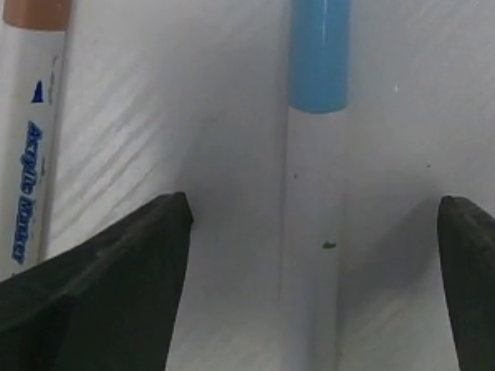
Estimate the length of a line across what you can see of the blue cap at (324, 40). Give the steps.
True span ≈ 1.2 cm
Opposite edges: (292, 39), (348, 41)
Span in pixels = sqrt((348 - 292)^2 + (41 - 39)^2) = 56 px
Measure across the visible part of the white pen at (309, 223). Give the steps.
True span ≈ 1.3 cm
Opposite edges: (284, 222), (342, 225)
Span in pixels = sqrt((342 - 284)^2 + (225 - 222)^2) = 58 px
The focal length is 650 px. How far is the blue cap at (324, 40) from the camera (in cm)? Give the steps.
Depth = focal length * true span / span in pixels = 650 * 1.2 / 56 = 13.9 cm
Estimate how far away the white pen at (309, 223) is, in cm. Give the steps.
Depth = focal length * true span / span in pixels = 650 * 1.3 / 58 = 14.6 cm
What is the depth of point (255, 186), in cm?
15.0
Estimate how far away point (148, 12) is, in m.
0.140
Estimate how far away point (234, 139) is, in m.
0.148
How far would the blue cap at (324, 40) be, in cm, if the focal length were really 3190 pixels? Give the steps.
Depth = focal length * true span / span in pixels = 3190 * 1.2 / 56 = 68.4 cm
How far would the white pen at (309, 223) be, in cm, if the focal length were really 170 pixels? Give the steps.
Depth = focal length * true span / span in pixels = 170 * 1.3 / 58 = 3.8 cm
